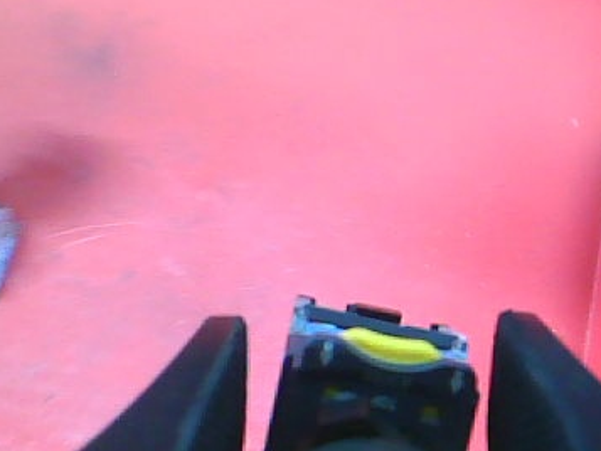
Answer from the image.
### what is distance of pixel 446,238 to the camera
11.6 inches or so.

### camera to pixel 362,83 distance pls
I'd estimate 12.2 inches.

### Estimate the distance between the camera and pixel 595,302.
It's about 11.2 inches away.

### From this vantage point, how far off is pixel 179,34?
That's 12.7 inches.

### Pixel 143,406 is how far from the camera?
Depth: 3.7 inches.

### From the camera, how far is pixel 406,83?
Roughly 12.1 inches from the viewpoint.

